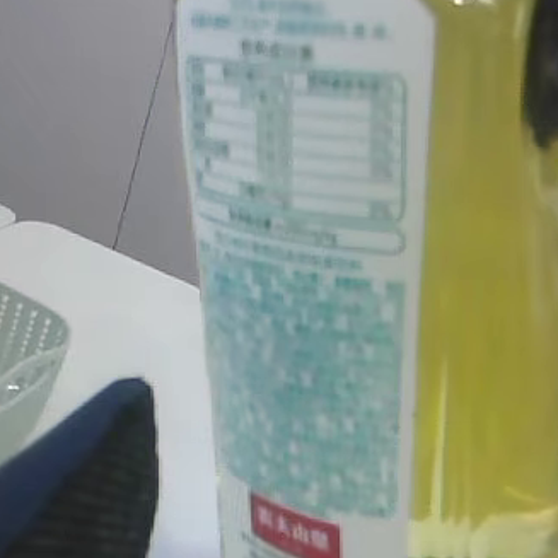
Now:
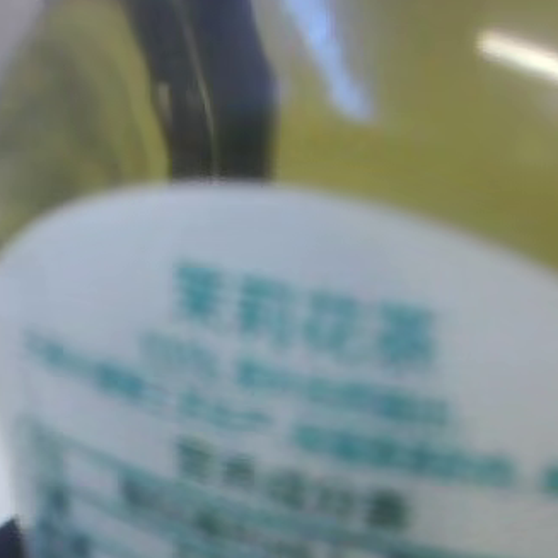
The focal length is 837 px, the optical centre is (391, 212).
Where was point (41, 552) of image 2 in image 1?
on the gripper
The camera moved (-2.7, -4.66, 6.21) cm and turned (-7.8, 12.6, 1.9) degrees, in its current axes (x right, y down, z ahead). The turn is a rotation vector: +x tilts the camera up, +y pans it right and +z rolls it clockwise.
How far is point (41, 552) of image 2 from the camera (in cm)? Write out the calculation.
In image 1: it moves with the camera, so can't triangulate
Depth by eye ≈ 7.6 cm
